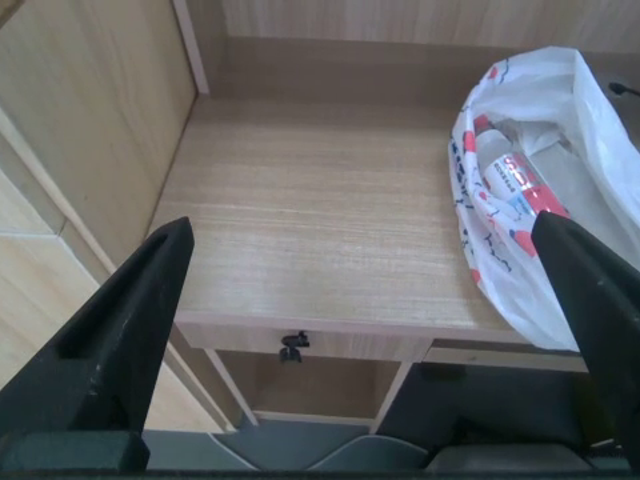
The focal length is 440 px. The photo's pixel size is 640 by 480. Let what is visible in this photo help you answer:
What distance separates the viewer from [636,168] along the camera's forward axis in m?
0.45

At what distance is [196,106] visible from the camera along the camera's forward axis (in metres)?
0.60

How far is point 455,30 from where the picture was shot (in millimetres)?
666

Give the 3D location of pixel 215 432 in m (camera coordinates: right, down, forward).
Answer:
(-0.237, 0.436, 0.986)

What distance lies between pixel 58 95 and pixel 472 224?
374 millimetres

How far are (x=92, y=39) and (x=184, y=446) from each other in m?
0.91

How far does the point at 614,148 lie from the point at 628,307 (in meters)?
0.45

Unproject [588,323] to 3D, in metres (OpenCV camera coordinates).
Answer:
(0.063, 0.020, 0.102)

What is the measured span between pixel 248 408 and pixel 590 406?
792mm

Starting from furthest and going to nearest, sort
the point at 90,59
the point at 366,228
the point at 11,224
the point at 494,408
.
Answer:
the point at 494,408
the point at 366,228
the point at 90,59
the point at 11,224

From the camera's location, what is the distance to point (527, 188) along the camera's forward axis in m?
0.45

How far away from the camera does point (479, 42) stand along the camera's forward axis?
679mm

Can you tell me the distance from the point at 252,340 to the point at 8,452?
452 mm

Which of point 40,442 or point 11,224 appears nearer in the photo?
point 40,442

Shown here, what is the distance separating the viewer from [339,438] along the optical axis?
1016mm

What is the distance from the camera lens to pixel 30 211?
1.019ft

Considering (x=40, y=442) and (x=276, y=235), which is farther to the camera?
(x=276, y=235)

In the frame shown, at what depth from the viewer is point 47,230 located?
1.076ft

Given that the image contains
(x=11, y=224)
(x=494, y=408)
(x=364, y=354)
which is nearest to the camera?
(x=11, y=224)

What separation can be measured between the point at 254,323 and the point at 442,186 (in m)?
0.27

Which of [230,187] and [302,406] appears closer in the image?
[230,187]

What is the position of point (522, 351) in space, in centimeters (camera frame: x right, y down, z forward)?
(23.0, 12.7, 49.7)

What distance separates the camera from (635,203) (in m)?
0.44
